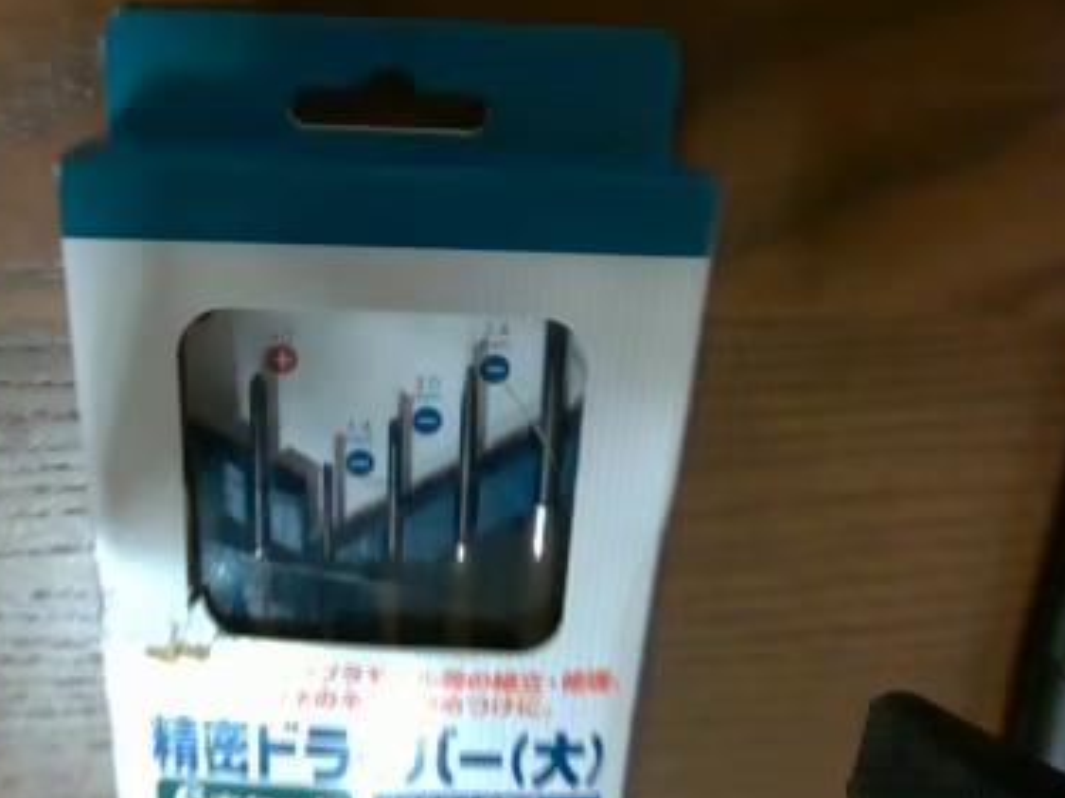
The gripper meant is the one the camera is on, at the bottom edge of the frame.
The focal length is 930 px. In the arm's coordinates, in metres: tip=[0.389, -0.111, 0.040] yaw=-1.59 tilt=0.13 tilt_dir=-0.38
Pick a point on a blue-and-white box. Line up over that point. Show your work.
Blue-and-white box: at (390, 495)
Where the gripper would land: (395, 621)
Error right in the picture ≈ 0.000 m
Error up in the picture ≈ 0.017 m
Picture right, in the arm's axes = (cos(yaw), sin(yaw)) = (cos(-1.59), sin(-1.59)) = (-0.019, -1.000)
Picture up, in the arm's axes = (-sin(yaw), cos(yaw)) = (1.000, -0.019)
Move = error right · picture right + error up · picture up = 0.000 · (-0.019, -1.000) + 0.017 · (1.000, -0.019) = (0.017, 0.000) m
Goal = tip + move = (0.389, -0.111) + (0.017, 0.000) = (0.406, -0.111) m
Length of the move = √(0.017² + 0.000²) = 0.017 m
Lined up before the move (within 0.02 m)? 0.017 < 0.02, so yes
